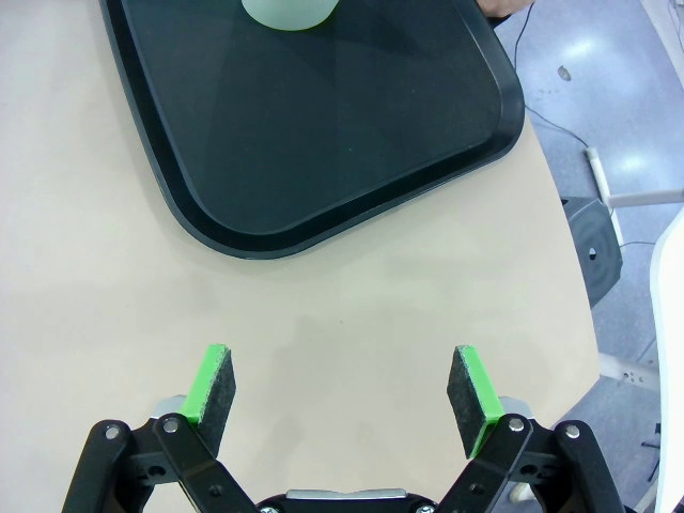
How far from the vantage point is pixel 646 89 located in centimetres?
158.6

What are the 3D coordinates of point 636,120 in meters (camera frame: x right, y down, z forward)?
(1.570, -0.780, 1.537)

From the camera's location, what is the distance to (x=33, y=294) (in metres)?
0.189

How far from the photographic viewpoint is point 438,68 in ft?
0.840

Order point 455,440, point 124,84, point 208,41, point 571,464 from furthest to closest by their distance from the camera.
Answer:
1. point 455,440
2. point 208,41
3. point 124,84
4. point 571,464

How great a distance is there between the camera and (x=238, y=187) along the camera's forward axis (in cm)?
22.2

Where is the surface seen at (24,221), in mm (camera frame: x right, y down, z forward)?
(-206, -28, 186)

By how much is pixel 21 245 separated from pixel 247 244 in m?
0.155

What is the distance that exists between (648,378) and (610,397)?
4.241 feet

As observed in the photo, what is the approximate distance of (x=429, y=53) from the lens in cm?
25.4

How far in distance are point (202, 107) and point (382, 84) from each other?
12.0cm

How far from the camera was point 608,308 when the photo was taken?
1.418 m

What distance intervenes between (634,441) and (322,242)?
2.359m

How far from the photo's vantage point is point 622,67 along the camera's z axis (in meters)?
1.523

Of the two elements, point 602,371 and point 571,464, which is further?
point 602,371

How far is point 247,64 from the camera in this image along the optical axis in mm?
220

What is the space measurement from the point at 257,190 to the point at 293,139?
40 mm

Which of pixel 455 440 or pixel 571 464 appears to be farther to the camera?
pixel 455 440

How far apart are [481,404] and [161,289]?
0.188m

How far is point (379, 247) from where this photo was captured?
25.3 cm

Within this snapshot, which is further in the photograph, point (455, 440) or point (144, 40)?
point (455, 440)

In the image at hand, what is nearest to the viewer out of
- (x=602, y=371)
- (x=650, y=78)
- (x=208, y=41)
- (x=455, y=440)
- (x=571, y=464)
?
(x=571, y=464)

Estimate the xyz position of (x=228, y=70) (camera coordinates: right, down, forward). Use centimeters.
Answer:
(-7.4, -12.5, 21.7)
